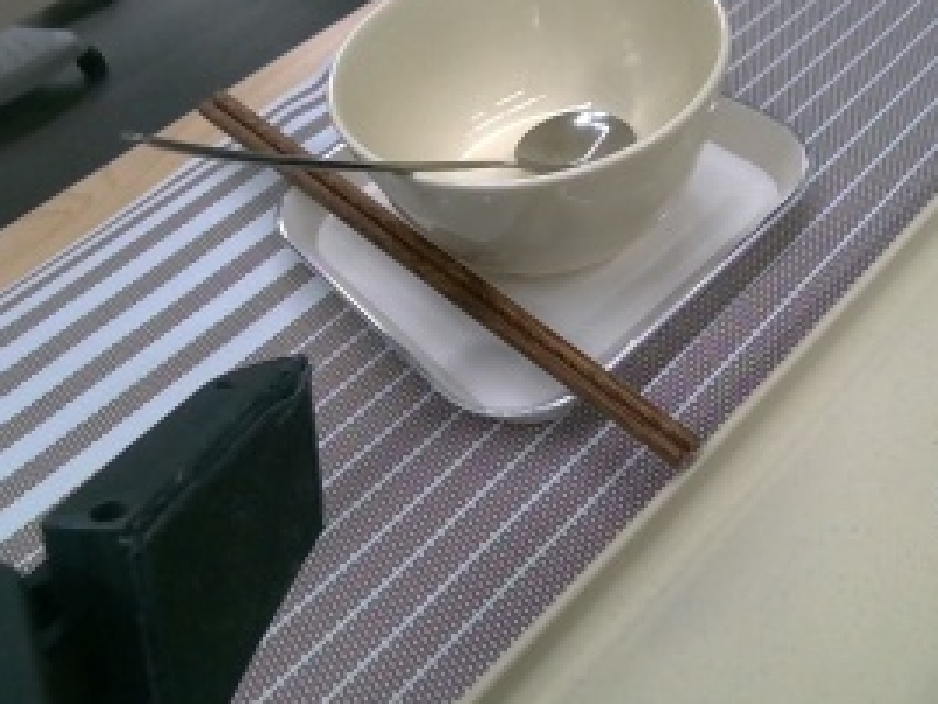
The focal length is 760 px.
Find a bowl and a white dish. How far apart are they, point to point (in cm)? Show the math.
Bowl: at (544, 29), depth ≈ 27.2 cm
White dish: at (607, 302), depth ≈ 24.9 cm
Gap in the image plane ≈ 10.2 cm
Depth gap = 27.2 − 24.9 = 2.3 cm
Total distance = √(gap in the image plane² + depth gap²) = √(10.2² + 2.3²) = 10.5 cm
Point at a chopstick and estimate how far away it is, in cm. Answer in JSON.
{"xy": [474, 295], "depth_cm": 23.6}
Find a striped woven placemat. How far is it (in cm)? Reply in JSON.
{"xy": [890, 57], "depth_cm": 30.5}
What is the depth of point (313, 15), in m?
1.615
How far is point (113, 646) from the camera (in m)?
0.061
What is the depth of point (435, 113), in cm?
26.6
